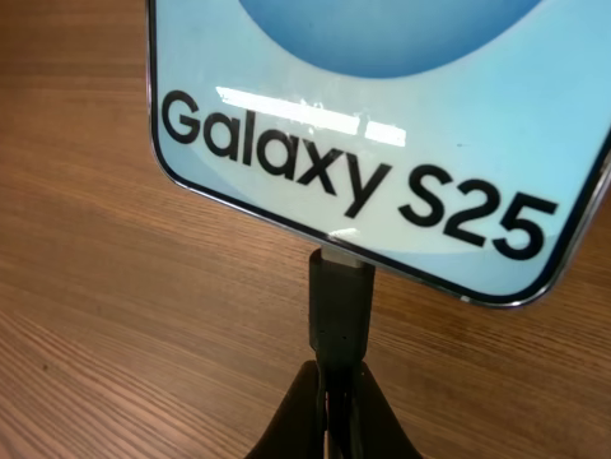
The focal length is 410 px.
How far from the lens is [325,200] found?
0.207 ft

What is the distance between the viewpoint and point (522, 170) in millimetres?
49

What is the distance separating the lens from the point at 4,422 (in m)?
0.409

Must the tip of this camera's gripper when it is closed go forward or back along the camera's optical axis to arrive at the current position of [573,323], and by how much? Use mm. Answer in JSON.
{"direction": "forward", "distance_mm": 139}

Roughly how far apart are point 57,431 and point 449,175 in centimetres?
44.6

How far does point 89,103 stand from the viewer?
43.2cm

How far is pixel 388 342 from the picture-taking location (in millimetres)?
275

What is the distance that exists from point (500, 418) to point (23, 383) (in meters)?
0.419

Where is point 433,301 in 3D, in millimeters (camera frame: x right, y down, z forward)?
(85, 48, 268)

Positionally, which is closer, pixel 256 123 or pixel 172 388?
pixel 256 123

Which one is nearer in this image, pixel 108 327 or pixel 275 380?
pixel 275 380

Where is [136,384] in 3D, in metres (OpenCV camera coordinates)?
(-0.140, 0.129, 0.353)

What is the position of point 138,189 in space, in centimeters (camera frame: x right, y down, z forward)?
(-15.2, -3.7, 38.7)

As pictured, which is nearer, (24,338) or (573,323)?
(573,323)

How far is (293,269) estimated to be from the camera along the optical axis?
1.022ft

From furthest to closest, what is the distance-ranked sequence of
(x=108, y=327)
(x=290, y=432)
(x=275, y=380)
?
1. (x=108, y=327)
2. (x=275, y=380)
3. (x=290, y=432)

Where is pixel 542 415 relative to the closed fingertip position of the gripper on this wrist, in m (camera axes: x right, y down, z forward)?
(0.133, 0.075, 0.138)

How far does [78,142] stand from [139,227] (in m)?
0.127

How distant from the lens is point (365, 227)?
61mm

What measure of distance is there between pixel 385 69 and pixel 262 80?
0.019m

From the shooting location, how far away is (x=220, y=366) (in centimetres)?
32.4

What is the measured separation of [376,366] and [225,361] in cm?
11.9

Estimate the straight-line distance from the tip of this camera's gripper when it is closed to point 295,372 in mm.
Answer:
216

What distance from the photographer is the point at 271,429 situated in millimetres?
64

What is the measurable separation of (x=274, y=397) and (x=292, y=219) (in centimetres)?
26.6

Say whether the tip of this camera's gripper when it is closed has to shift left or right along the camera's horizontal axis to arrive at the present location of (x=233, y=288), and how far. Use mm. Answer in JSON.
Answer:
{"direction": "left", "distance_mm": 63}

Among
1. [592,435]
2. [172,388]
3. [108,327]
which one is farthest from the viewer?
[108,327]
